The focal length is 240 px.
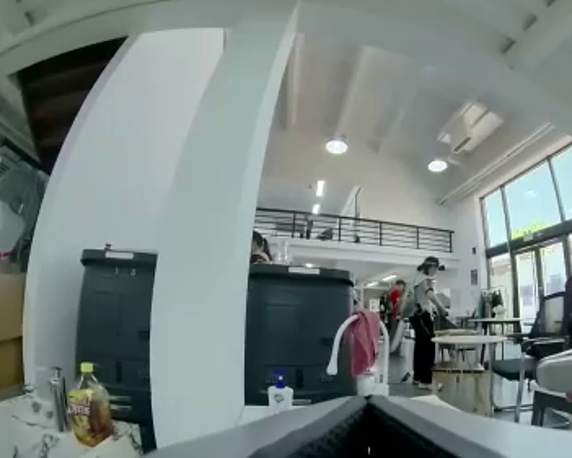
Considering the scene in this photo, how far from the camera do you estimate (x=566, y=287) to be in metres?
1.15

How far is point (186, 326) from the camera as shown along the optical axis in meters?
0.61

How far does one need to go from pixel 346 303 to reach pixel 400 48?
59.38 inches

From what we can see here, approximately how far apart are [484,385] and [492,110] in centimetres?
545.5

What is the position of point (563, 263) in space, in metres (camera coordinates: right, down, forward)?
(5.184, 0.431, 2.762)

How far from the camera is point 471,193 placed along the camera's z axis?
18.439ft

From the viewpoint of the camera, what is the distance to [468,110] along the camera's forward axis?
4059 mm

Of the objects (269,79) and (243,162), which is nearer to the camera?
(243,162)

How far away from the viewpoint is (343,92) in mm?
5120

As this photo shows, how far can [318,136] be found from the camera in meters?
6.54

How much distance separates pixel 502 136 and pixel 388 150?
2.90 metres

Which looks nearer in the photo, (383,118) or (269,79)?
(269,79)

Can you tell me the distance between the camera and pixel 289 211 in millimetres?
6730

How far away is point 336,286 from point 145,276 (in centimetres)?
81.7

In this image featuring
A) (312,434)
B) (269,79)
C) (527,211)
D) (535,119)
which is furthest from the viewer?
(527,211)

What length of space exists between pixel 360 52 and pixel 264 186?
388.2cm

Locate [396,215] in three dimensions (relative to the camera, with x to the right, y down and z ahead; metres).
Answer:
(2.991, -0.430, 6.316)

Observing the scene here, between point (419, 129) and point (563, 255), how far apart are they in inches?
168.67

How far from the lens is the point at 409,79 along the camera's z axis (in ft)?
13.70

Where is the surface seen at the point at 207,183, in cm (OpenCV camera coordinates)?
(-22.3, -13.1, 73.0)

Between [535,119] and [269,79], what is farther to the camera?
[535,119]

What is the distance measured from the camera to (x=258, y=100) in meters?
0.83

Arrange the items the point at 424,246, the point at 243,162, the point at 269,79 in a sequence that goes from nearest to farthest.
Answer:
the point at 243,162 < the point at 269,79 < the point at 424,246
